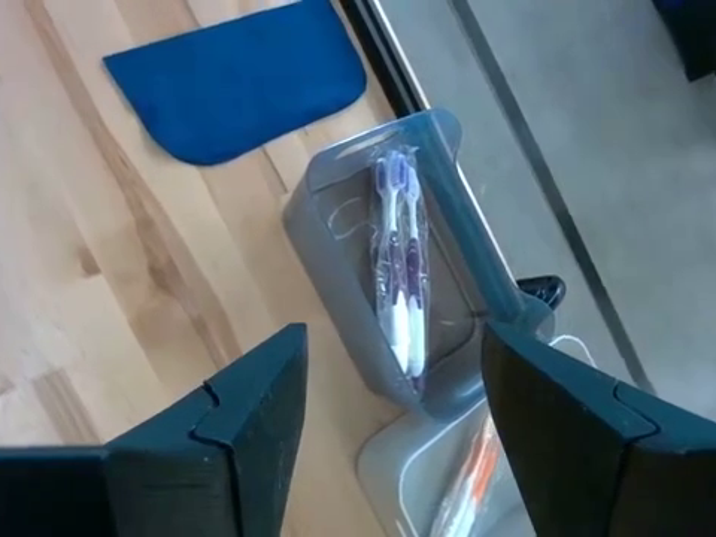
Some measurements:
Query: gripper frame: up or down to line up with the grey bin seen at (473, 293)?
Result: The gripper should go down.
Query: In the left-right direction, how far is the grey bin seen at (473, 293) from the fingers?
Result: My estimate is 9.0 centimetres right.
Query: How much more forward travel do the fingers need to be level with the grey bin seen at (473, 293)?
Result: Approx. 29.9 centimetres.
